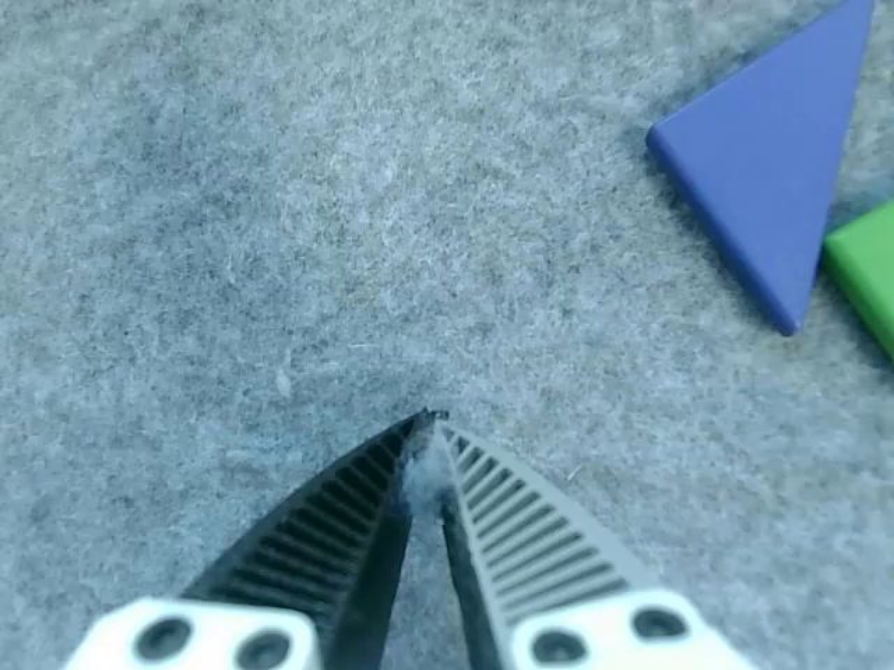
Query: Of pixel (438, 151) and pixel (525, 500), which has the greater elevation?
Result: pixel (525, 500)
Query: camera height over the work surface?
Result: 12.7 cm
